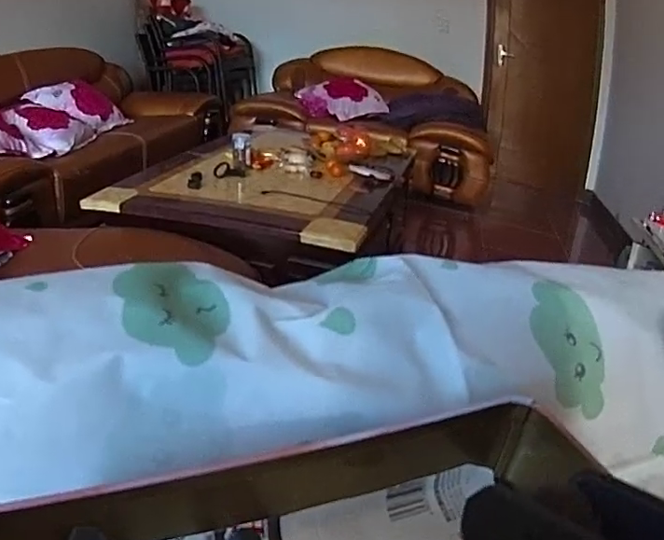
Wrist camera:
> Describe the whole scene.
This is a living room with brown leather sofas around a dark wooden coffee table that holds fruit and small items. A white cloth with smiling green cloud shapes spans the foreground, with part of a dark, metallic-looking container in front of it. Stacked chairs stand in the back corner, and there is a brown wooden door on the right.
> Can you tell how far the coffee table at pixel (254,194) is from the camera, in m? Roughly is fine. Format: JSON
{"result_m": 1.6}
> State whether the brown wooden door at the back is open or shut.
Shut
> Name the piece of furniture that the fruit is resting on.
The coffee table
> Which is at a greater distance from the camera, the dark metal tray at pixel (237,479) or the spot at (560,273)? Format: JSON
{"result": "spot at (560,273)"}
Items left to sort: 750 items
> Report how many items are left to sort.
There are 750 items left to sort.
